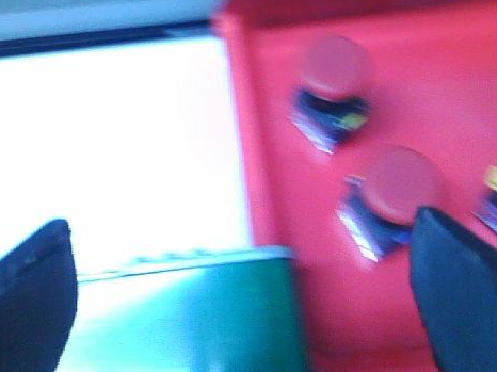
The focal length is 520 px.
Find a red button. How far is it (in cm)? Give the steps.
Position in the image: (402, 183)
Endpoints: (380, 215), (424, 156)
Span in pixels = sqrt((424 - 380)**2 + (215 - 156)**2) = 74 px
Physical span ~ 3.7 cm
Distance from the camera = focal length * physical span / span in pixels = 520 * 3.7 / 74 = 26.0 cm
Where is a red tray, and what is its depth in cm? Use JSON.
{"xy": [475, 45], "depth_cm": 37.0}
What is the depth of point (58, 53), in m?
0.386
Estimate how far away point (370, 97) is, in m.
0.357
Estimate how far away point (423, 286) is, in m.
0.111
